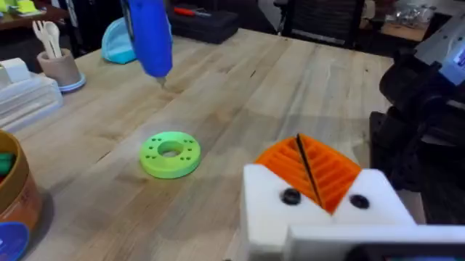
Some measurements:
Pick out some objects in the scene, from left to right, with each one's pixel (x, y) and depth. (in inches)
1. orange round container: [20, 199]; 9.8 in
2. brown cup: [63, 69]; 20.1 in
3. teal pouch: [116, 43]; 25.0 in
4. green plastic ring: [152, 158]; 14.8 in
5. red pliers: [179, 11]; 32.1 in
6. black tool case: [216, 28]; 30.6 in
7. black mesh chair: [336, 22]; 64.9 in

